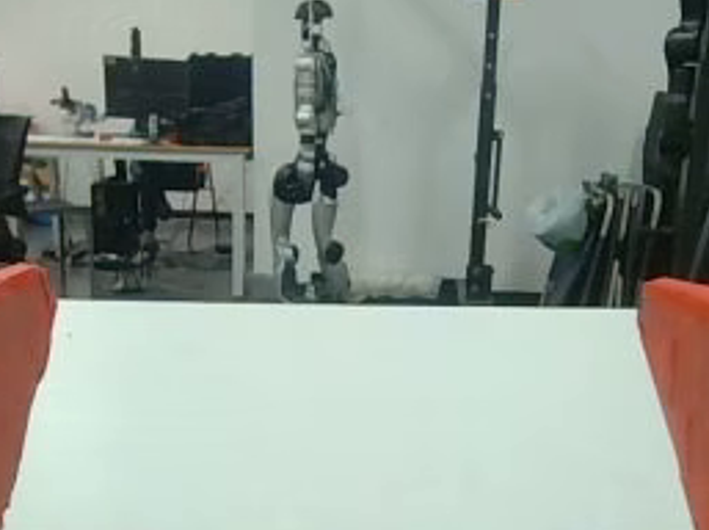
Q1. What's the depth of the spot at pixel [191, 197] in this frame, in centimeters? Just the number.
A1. 382.0

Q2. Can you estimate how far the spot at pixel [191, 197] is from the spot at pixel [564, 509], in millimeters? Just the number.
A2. 3605

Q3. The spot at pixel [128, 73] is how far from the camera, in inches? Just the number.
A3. 133.2

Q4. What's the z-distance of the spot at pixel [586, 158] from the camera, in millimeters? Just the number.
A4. 3069

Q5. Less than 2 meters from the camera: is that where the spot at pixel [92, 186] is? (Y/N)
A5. N

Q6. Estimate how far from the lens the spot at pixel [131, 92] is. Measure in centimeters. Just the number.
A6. 339.2

